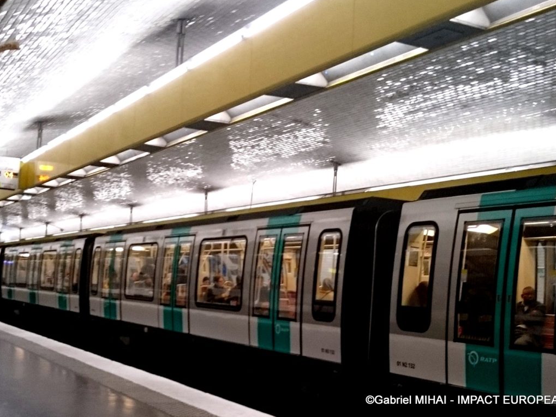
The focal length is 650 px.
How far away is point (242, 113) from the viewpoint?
8632mm

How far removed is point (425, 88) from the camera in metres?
8.15

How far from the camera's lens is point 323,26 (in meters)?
6.52

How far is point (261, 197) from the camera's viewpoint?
1678 cm

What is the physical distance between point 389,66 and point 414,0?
0.89 metres

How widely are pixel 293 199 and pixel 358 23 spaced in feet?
30.0

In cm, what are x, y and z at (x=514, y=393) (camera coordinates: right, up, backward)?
(214, -167, -588)

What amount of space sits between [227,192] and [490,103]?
9.55 meters

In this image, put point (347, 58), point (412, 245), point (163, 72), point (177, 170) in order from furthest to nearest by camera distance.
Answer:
1. point (177, 170)
2. point (163, 72)
3. point (412, 245)
4. point (347, 58)

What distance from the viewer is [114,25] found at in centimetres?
889

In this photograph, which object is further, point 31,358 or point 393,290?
point 31,358

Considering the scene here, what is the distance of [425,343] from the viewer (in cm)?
685

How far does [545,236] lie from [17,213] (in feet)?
75.7

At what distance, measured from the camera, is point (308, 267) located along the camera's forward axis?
8825 mm

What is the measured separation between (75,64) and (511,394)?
818cm

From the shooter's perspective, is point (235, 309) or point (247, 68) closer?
point (247, 68)

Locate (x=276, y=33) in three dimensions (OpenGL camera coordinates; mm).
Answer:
(-19, 1977, -7303)

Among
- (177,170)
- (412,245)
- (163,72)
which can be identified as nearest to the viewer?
(412,245)

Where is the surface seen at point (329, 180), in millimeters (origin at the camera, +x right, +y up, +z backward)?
(1149, 618, -14509)

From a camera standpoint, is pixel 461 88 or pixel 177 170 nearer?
pixel 461 88

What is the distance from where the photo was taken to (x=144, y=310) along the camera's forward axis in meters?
13.4

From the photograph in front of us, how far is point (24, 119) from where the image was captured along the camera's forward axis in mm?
14275

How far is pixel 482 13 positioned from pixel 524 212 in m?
1.93
